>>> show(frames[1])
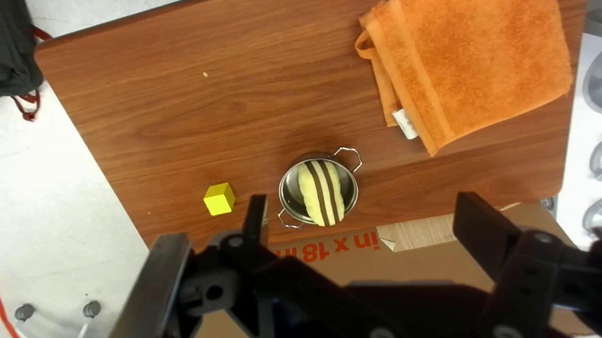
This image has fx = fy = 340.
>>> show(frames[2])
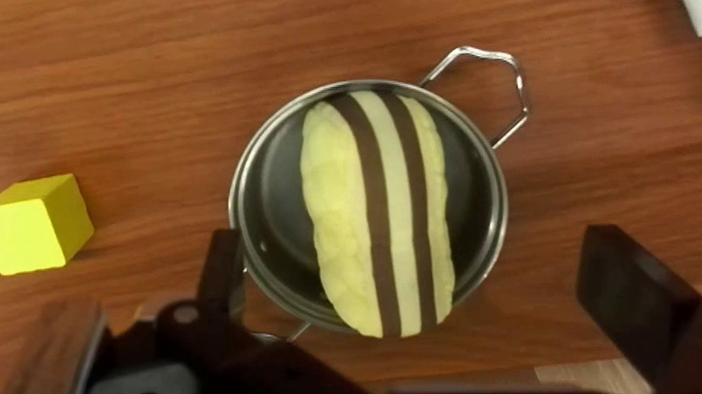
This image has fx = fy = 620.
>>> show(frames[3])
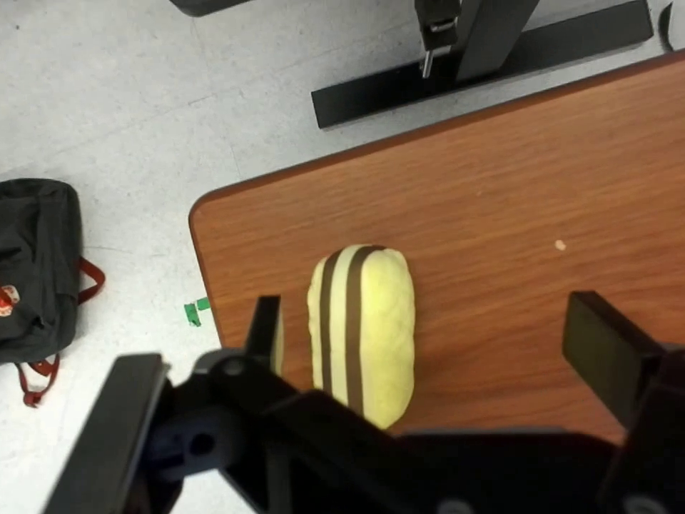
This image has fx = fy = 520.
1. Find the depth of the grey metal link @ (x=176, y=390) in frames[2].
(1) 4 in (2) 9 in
1
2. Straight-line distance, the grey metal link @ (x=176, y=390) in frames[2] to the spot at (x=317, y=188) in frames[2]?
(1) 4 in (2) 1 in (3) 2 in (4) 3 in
1
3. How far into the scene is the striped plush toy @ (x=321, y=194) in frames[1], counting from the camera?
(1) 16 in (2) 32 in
1
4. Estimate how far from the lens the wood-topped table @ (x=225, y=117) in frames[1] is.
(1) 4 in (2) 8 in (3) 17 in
3
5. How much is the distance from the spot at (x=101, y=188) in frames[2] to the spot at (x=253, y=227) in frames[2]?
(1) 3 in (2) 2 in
1
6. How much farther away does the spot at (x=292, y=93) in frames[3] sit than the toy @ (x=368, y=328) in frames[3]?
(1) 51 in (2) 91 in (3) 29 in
3
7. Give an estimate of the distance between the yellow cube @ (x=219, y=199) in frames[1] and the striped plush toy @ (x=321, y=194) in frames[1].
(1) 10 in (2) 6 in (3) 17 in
2
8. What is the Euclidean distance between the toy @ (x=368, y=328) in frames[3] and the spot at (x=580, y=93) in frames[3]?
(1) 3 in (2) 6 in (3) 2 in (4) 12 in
2
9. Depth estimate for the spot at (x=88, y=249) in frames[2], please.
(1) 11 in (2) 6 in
1
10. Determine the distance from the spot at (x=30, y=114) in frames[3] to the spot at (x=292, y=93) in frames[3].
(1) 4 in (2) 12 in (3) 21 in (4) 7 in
3
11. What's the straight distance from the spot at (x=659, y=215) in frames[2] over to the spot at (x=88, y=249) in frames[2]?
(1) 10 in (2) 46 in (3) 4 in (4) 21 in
1
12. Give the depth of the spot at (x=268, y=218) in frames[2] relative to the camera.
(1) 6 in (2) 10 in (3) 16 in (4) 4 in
2
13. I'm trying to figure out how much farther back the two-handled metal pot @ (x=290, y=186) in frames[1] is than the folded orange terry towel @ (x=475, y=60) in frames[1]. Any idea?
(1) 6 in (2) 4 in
2
